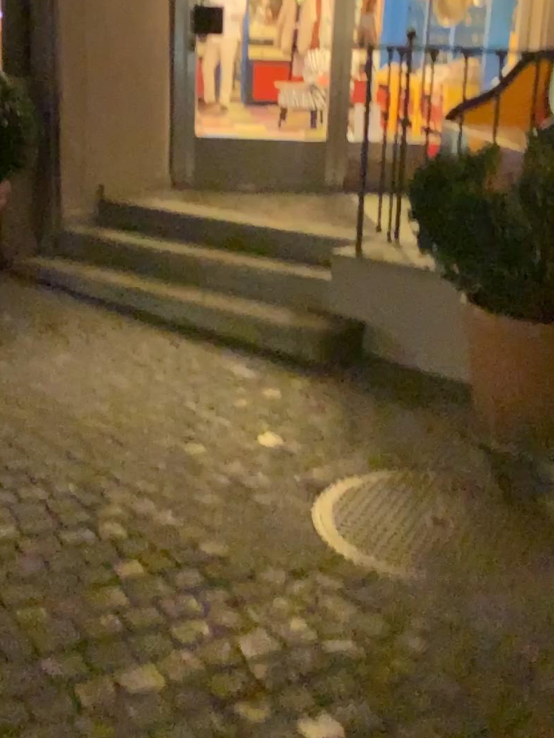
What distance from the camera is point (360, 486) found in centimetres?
341

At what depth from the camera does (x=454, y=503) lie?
3359 mm

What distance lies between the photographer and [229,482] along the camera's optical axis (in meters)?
3.39

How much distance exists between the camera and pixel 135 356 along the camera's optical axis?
4.40 m

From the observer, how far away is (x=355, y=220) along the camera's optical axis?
4.68 meters

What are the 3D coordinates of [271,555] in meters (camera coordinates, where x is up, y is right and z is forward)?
(-0.49, -0.01, 2.95)

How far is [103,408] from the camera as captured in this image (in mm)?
3870

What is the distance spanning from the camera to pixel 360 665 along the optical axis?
98.0 inches

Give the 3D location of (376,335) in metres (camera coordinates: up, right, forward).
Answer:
(0.14, 0.41, 4.54)

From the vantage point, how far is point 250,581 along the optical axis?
111 inches

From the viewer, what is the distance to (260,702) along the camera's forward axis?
2.33m

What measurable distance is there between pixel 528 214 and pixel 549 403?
0.63 metres

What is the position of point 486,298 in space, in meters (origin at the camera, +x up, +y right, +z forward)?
(0.24, 0.70, 3.71)
